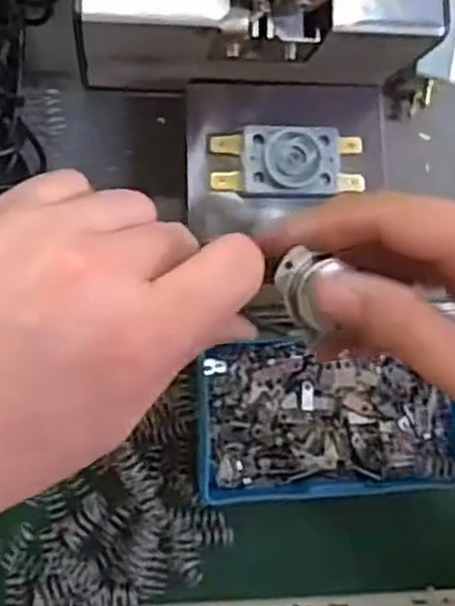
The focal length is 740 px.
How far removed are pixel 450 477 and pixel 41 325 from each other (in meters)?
0.218

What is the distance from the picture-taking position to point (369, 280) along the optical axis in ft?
0.765

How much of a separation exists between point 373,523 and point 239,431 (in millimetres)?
74

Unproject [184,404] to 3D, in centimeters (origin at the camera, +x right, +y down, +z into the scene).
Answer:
(-1.9, 4.2, 32.7)

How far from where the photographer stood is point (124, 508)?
33.5 cm

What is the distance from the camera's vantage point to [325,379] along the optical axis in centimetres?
34.9

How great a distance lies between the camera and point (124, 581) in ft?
1.110

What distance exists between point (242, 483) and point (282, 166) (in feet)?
0.460

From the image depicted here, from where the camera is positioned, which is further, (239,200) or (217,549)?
(217,549)

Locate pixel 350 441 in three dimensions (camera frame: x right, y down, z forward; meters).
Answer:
(0.053, 0.059, 0.348)

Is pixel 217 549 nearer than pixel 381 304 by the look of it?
No

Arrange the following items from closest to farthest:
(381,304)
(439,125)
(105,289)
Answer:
(105,289) → (381,304) → (439,125)

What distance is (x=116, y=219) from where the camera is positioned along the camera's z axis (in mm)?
228

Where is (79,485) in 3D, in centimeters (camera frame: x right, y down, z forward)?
(-6.6, 7.9, 33.7)

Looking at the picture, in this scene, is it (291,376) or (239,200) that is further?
(291,376)

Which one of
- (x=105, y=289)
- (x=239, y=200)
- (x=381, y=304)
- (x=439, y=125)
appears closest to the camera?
(x=105, y=289)

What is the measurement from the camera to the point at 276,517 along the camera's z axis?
0.350 m

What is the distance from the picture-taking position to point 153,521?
33.3 centimetres

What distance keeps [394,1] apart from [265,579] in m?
0.248

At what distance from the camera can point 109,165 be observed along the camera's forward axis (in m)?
0.314

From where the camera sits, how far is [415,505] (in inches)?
14.06

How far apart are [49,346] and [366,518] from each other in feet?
0.700

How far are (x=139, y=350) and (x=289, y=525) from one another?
7.05 inches
